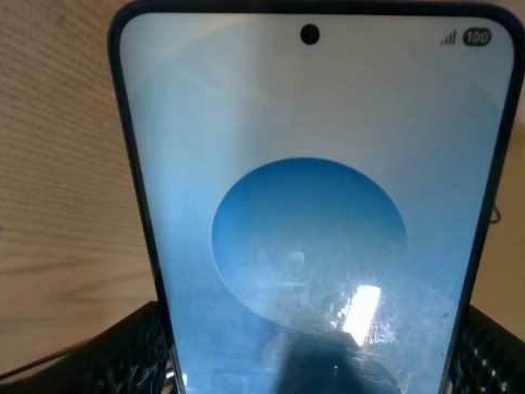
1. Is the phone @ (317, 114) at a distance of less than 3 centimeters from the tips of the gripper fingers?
No.
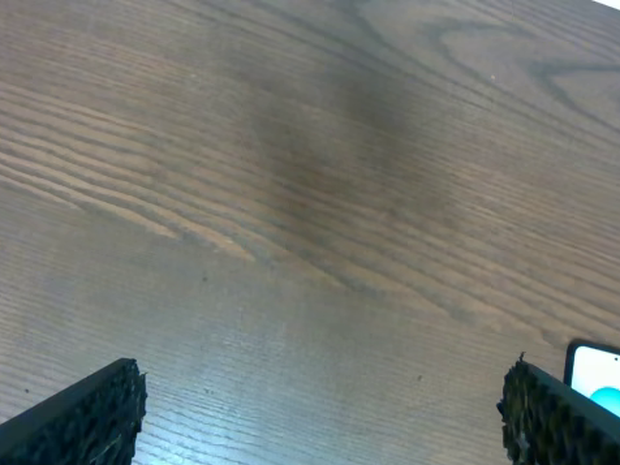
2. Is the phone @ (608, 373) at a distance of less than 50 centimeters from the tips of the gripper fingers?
Yes.
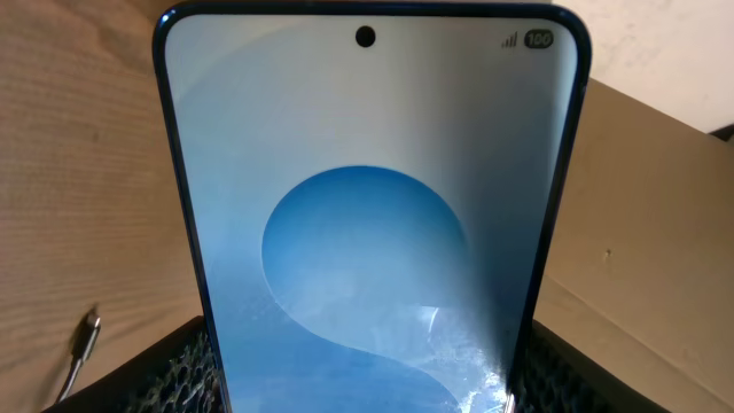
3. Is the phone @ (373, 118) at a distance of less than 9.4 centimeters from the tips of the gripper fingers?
Yes.
